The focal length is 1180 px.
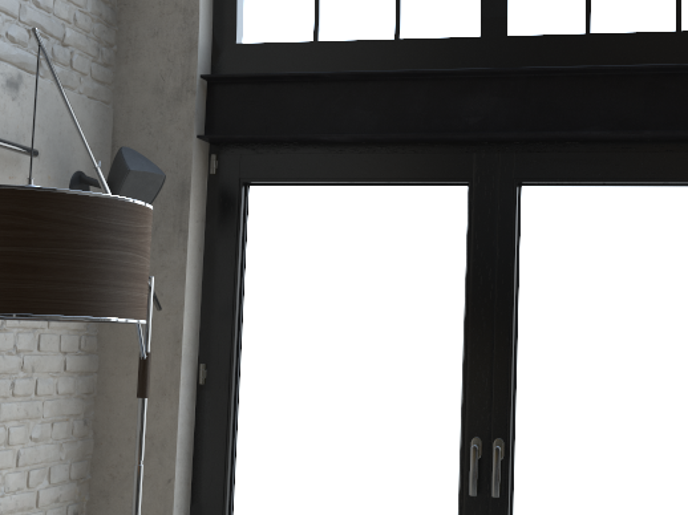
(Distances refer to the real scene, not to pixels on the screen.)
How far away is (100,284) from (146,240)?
20 centimetres

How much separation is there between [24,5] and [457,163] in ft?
5.23

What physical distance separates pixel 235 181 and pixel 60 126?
691 mm

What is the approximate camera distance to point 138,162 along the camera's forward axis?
4.21 metres

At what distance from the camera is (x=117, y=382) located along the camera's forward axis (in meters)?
4.50

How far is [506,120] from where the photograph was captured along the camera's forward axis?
13.9ft

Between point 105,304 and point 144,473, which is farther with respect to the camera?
point 144,473

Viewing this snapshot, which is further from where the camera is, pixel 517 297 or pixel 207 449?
pixel 207 449

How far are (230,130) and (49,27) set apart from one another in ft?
2.53

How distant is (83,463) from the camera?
4437 mm

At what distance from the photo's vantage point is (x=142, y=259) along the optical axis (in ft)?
8.86

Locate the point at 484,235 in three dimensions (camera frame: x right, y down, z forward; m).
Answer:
(0.51, -0.08, 4.26)

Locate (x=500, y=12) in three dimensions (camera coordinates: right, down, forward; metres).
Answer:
(0.58, -0.91, 4.29)

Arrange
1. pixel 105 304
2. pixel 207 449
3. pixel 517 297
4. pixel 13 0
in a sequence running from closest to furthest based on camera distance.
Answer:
pixel 105 304, pixel 13 0, pixel 517 297, pixel 207 449

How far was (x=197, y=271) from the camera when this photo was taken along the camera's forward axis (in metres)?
4.54

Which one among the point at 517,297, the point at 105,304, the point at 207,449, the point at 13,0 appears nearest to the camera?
the point at 105,304

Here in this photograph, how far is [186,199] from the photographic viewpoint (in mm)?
4476

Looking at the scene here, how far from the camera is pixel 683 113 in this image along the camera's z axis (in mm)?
4036

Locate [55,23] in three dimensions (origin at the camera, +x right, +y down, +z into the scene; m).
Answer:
(-1.01, -0.82, 4.19)

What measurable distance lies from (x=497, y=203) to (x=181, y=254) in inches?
47.2

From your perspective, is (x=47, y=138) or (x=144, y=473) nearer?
(x=47, y=138)

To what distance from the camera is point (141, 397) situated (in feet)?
13.3

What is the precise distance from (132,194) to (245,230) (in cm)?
52
